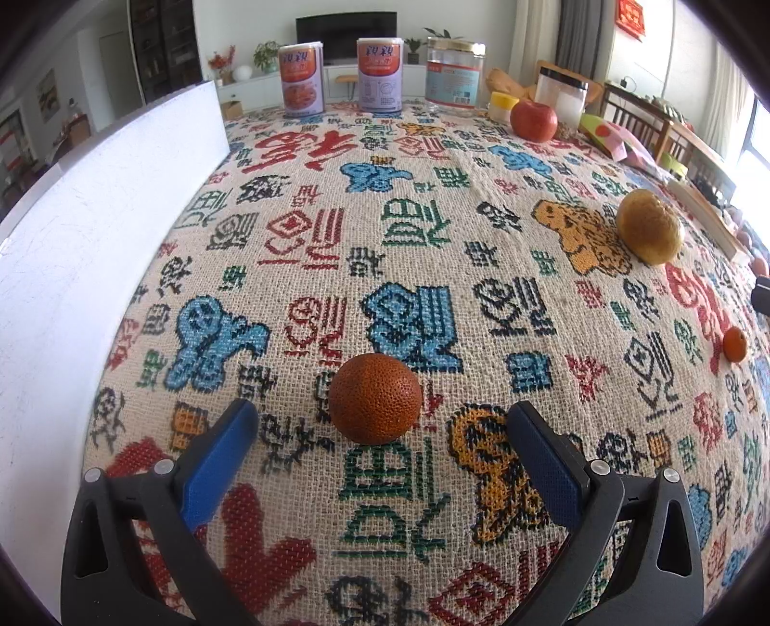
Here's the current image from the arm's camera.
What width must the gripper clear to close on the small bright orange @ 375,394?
1.2 inches

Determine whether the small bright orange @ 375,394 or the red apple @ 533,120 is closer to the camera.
the small bright orange

